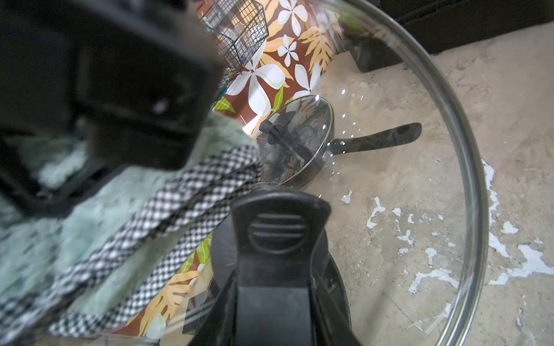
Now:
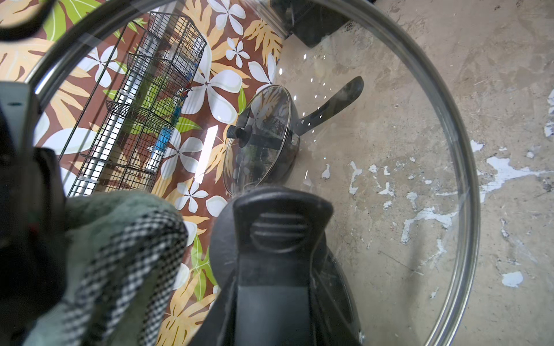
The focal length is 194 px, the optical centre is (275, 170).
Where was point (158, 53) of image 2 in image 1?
[219, 27]
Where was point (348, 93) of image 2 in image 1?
[403, 134]
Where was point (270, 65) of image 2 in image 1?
[314, 74]
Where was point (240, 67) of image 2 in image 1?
[287, 65]
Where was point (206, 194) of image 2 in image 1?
hidden
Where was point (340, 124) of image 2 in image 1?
[373, 157]
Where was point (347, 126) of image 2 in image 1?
[380, 161]
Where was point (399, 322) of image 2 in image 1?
out of view
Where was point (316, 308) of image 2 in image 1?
on the gripper
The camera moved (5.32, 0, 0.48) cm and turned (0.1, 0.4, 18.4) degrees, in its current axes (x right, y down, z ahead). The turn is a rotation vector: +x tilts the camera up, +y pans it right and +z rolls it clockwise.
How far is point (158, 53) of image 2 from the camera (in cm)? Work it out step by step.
Same point in image 1: (219, 27)
Lens distortion: small, but non-square pixels can throw off triangulation
Estimated depth ≈ 54.8 cm
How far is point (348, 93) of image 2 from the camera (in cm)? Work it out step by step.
Same point in image 1: (403, 134)
Lens distortion: small
Without the rotation = (403, 134) rotated by (-0.1, -0.4, -18.4) degrees = (383, 96)
Parallax in x = 383 - 348 = 35 px
Pixels from centre = 383 - 275 = 108 px
Depth = (focal length × move right - pixels from centre × move ahead) / parallax = (194 × 5.32 - 108 × 0.48) / 35 = (1032.08 - 51.84) / 35 = 980.24 / 35 = 28.0 cm
